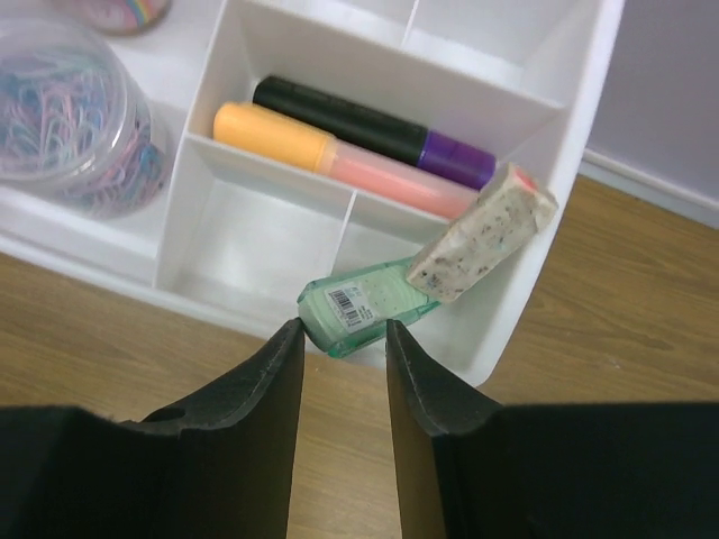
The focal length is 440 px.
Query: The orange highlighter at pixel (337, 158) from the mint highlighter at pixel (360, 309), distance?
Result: 57 mm.
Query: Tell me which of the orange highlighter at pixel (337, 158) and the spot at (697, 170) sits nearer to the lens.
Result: The orange highlighter at pixel (337, 158).
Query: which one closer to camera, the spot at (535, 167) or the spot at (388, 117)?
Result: The spot at (535, 167).
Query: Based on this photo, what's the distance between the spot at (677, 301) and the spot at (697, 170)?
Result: 128 mm.
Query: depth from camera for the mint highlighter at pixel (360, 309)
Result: 145 mm.
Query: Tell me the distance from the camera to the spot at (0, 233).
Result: 166 mm.
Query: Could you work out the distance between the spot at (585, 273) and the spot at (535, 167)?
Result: 305 mm.
